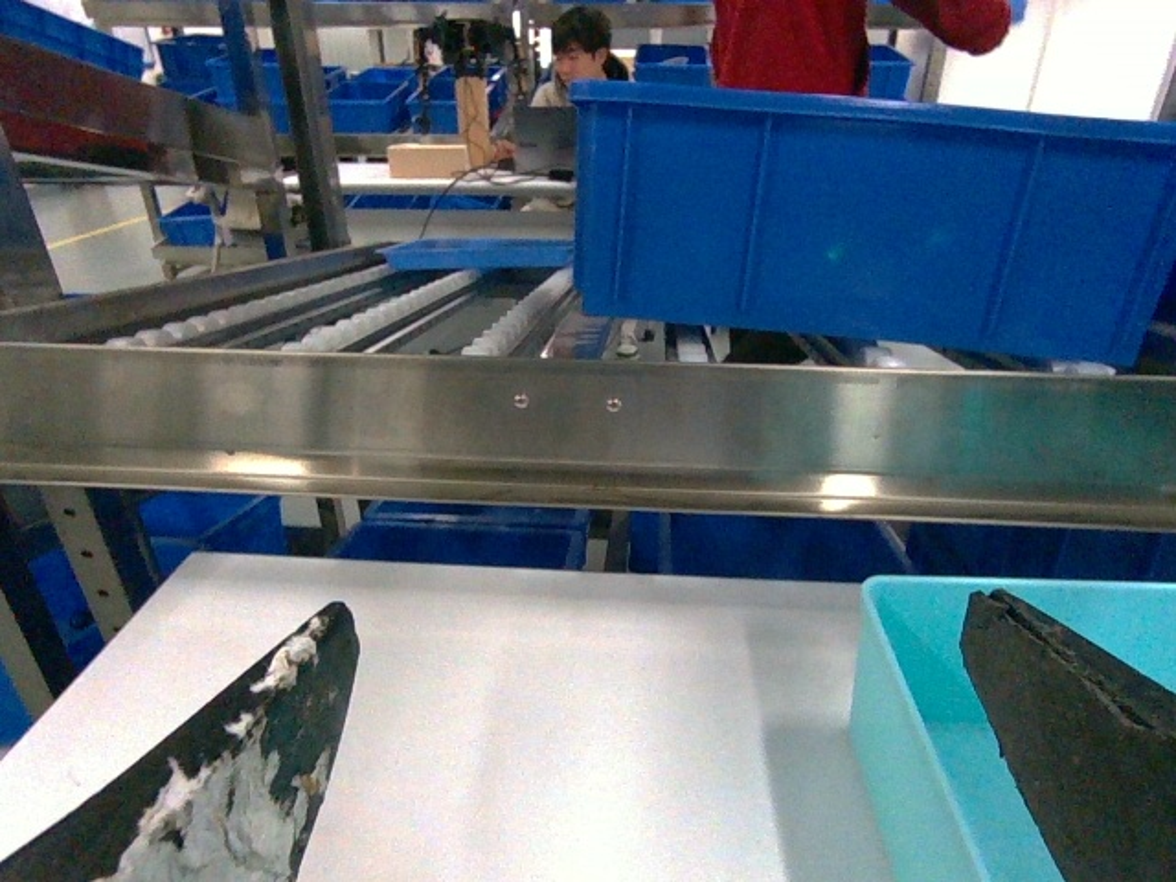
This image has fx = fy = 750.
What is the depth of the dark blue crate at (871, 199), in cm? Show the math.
True span ~ 17.2 cm
Edge pixels: (860, 338), (879, 101)
Span in the image = sqrt((879 - 860)**2 + (338 - 101)**2) = 238 px
Depth = focal length * true span / span in the image = 750 * 17.2 / 238 = 54.2 cm
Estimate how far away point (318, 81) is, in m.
1.067
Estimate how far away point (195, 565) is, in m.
0.603
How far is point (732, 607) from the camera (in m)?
0.532
